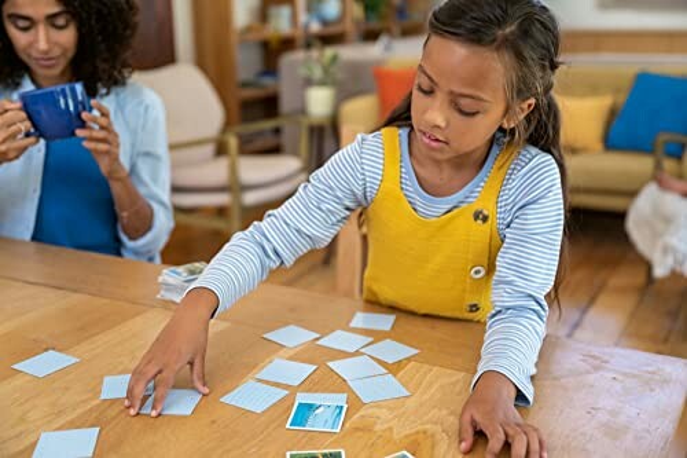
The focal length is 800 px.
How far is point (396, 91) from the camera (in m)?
4.250
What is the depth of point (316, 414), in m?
0.985
